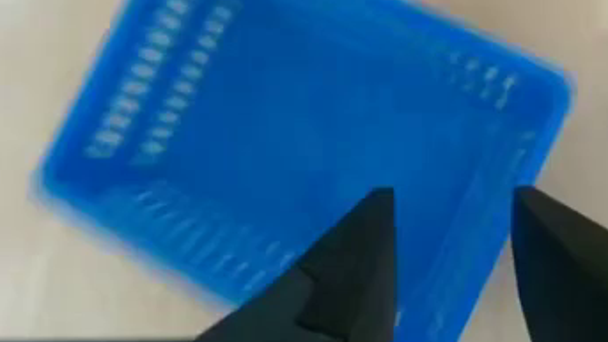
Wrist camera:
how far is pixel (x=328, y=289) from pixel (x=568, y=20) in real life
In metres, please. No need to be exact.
Estimated: 0.20 metres.

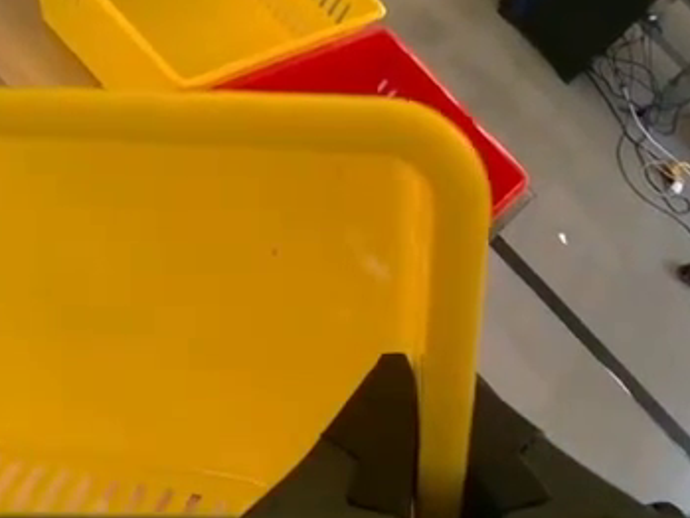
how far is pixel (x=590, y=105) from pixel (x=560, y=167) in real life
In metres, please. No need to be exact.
Estimated: 0.51 metres.

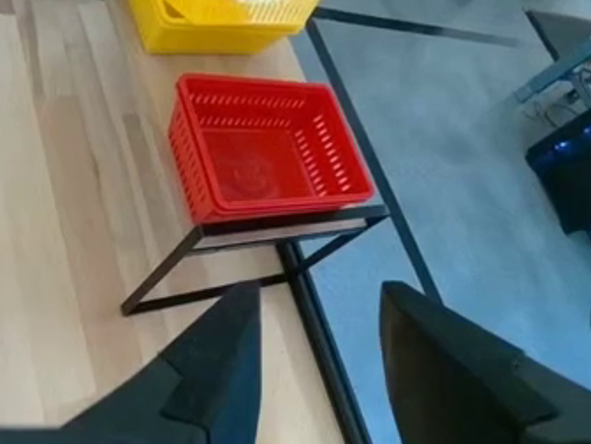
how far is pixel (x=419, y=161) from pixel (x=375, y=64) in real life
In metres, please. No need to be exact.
Estimated: 0.49 metres.

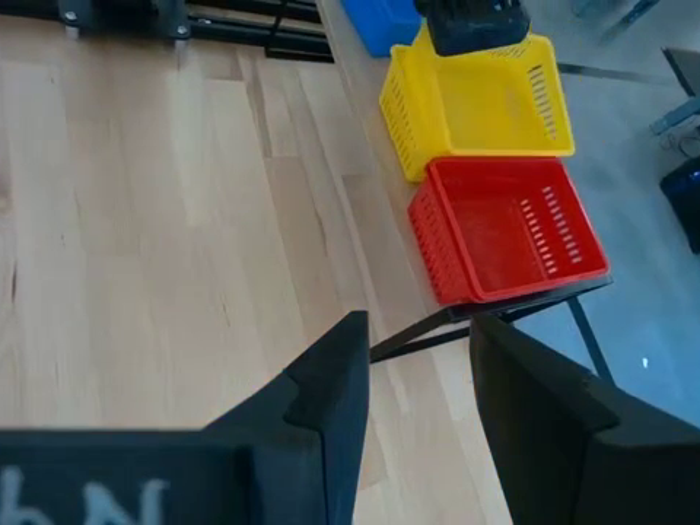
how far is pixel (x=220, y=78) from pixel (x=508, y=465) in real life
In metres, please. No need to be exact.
Estimated: 0.58 metres.

